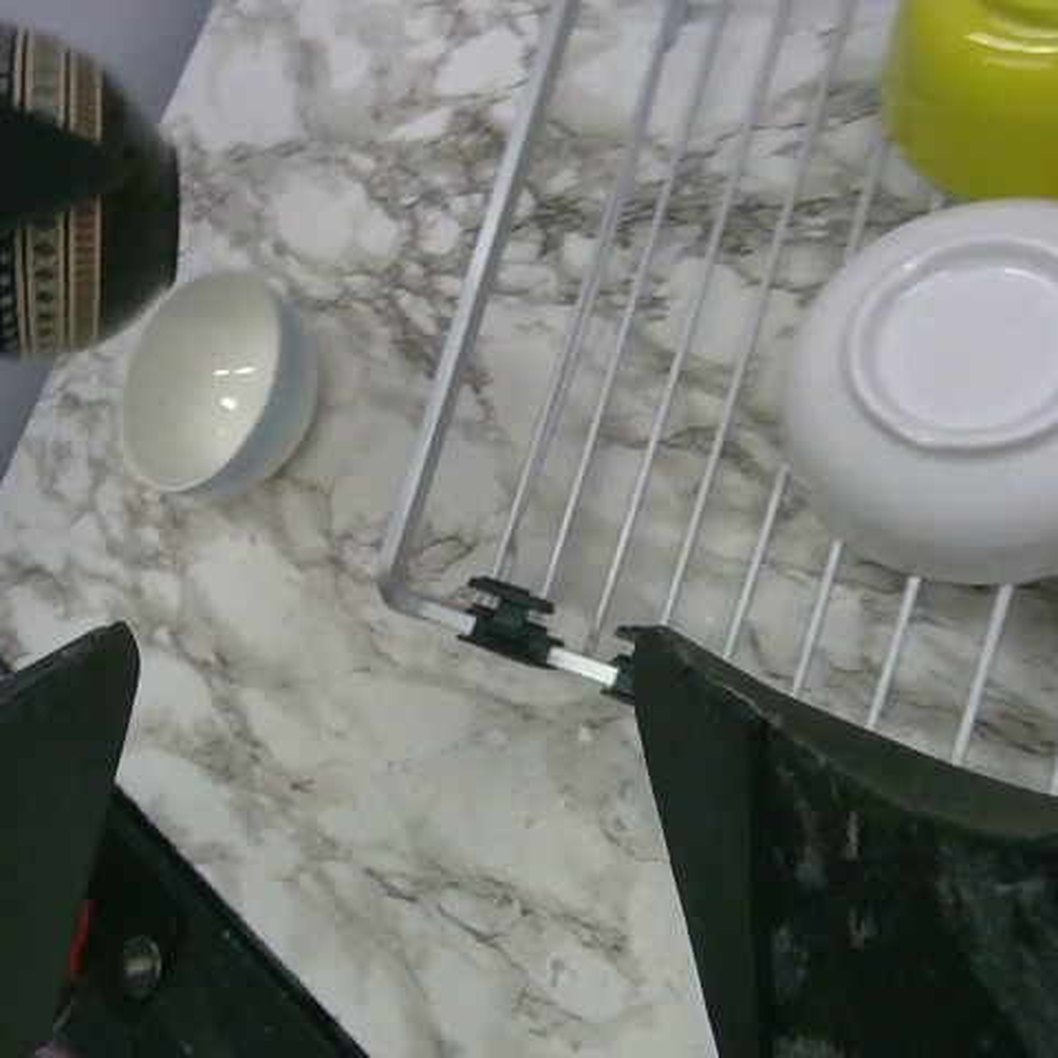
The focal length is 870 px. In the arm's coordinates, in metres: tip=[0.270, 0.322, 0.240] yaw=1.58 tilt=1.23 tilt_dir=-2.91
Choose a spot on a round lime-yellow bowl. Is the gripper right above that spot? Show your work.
Round lime-yellow bowl: at (995, 93)
Going straight down, the gripper lands at: (722, 725)
Offset right in the picture ≈ 0.118 m
Offset up in the picture ≈ 0.160 m
Picture right, in the arm's axes = (cos(yaw), sin(yaw)) = (cos(1.58), sin(1.58)) = (-0.009, 1.000)
Picture up, in the arm's axes = (-sin(yaw), cos(yaw)) = (-1.000, -0.009)
Move = offset right × picture right + offset up × picture up = 0.118 × (-0.009, 1.000) + 0.160 × (-1.000, -0.009) = (-0.161, 0.117) m
New position = tip + move = (0.270, 0.322) + (-0.161, 0.117) = (0.109, 0.439) m
Distance to move = √((-0.161)² + 0.117²) = 0.199 m
Lined up (within 0.02 m)? 0.199 ≥ 0.02, so no
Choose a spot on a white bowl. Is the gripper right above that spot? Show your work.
White bowl: at (221, 375)
Going straight down, the gripper lands at: (722, 725)
Offset right in the picture ≈ -0.269 m
Offset up in the picture ≈ 0.223 m
Picture right, in the arm's axes = (cos(yaw), sin(yaw)) = (cos(1.58), sin(1.58)) = (-0.009, 1.000)
Picture up, in the arm's axes = (-sin(yaw), cos(yaw)) = (-1.000, -0.009)
Move = offset right × picture right + offset up × picture up = -0.269 × (-0.009, 1.000) + 0.223 × (-1.000, -0.009) = (-0.221, -0.271) m
New position = tip + move = (0.270, 0.322) + (-0.221, -0.271) = (0.049, 0.051) m
Distance to move = √((-0.221)² + (-0.271)²) = 0.350 m
Lined up (within 0.02 m)? 0.350 ≥ 0.02, so no
